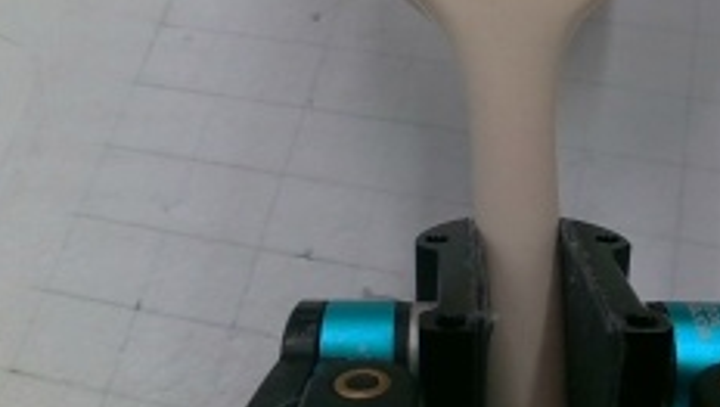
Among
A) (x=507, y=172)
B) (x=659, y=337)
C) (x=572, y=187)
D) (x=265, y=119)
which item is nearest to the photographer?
(x=659, y=337)

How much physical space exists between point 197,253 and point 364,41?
0.232 ft

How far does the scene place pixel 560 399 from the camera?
8.5 cm

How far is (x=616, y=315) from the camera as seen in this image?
0.226 feet

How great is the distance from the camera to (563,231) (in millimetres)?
89

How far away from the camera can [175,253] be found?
0.167 meters

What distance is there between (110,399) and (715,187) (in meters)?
0.147

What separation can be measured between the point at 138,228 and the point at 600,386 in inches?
5.09

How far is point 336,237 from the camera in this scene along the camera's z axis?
16.1 centimetres

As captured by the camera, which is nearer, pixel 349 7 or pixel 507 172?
pixel 507 172

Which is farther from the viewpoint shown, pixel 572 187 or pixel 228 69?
pixel 228 69

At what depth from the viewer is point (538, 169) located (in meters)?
0.091

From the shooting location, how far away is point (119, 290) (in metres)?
0.165

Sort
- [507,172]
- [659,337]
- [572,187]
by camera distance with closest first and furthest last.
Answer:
[659,337], [507,172], [572,187]

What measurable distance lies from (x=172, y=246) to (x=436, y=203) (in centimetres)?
6.4

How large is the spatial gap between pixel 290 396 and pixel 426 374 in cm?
1.5

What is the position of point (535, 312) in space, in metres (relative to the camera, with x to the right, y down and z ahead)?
(0.023, 0.014, 0.086)

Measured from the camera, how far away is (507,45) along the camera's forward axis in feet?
0.335

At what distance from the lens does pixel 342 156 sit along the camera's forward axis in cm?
17.0

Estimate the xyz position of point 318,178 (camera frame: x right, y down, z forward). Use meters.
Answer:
(-0.010, -0.006, 0.169)

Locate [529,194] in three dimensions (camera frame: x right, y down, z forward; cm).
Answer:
(2.3, -0.1, 9.0)

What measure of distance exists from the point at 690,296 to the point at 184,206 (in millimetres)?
122

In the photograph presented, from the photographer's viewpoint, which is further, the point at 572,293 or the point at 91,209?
the point at 91,209
